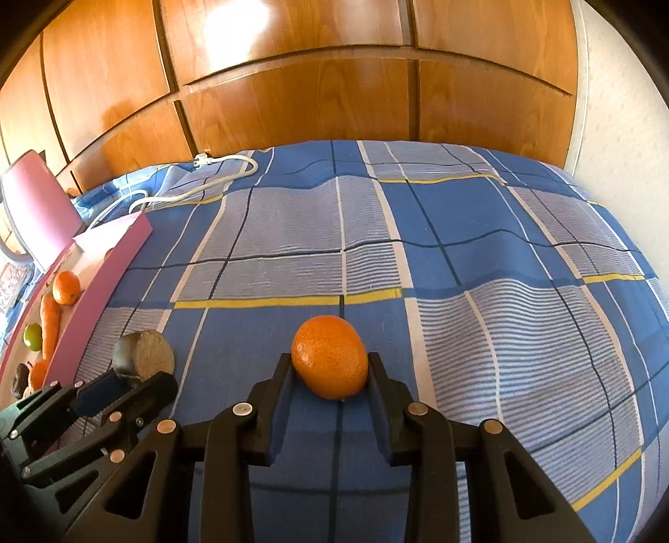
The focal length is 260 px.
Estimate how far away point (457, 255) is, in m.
0.168
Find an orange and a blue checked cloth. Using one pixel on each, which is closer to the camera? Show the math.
Orange: at (328, 353), depth ≈ 10.1 cm
Blue checked cloth: at (500, 293), depth ≈ 13.2 cm
Compare the depths: 10.1 < 13.2
Closer to the camera: orange
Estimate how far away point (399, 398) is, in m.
0.084
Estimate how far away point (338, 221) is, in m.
0.210
